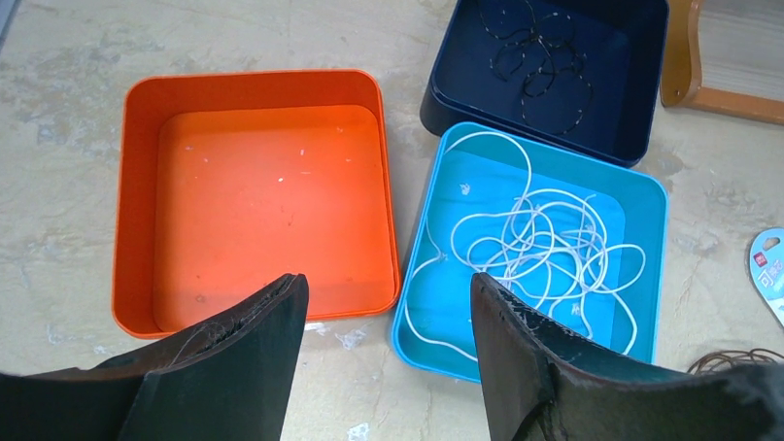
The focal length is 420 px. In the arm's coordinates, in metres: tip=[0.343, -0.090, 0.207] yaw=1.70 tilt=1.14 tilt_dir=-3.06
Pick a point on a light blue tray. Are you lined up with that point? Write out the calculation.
Light blue tray: at (479, 173)
Spot straight below the gripper: (372, 309)
Gap right in the picture ≈ 0.093 m
Gap up in the picture ≈ 0.123 m
Picture right, in the arm's axes = (cos(yaw), sin(yaw)) = (cos(1.70), sin(1.70)) = (-0.129, 0.992)
Picture up, in the arm's axes = (-sin(yaw), cos(yaw)) = (-0.992, -0.129)
Move = gap right · picture right + gap up · picture up = 0.093 · (-0.129, 0.992) + 0.123 · (-0.992, -0.129) = (-0.134, 0.076) m
Goal = tip + move = (0.343, -0.090) + (-0.134, 0.076) = (0.209, -0.014) m
Length of the move = √((-0.134)² + 0.076²) = 0.154 m
Lined up (within 0.02 m)? 0.154 ≥ 0.02, so no
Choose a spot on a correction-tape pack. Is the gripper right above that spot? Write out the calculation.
Correction-tape pack: at (782, 251)
Spot straight below the gripper: (372, 309)
Gap right in the picture ≈ 0.383 m
Gap up in the picture ≈ 0.062 m
Picture right, in the arm's axes = (cos(yaw), sin(yaw)) = (cos(1.70), sin(1.70)) = (-0.129, 0.992)
Picture up, in the arm's axes = (-sin(yaw), cos(yaw)) = (-0.992, -0.129)
Move = gap right · picture right + gap up · picture up = 0.383 · (-0.129, 0.992) + 0.062 · (-0.992, -0.129) = (-0.111, 0.372) m
Goal = tip + move = (0.343, -0.090) + (-0.111, 0.372) = (0.232, 0.282) m
Length of the move = √((-0.111)² + 0.372²) = 0.388 m
Lined up (within 0.02 m)? 0.388 ≥ 0.02, so no
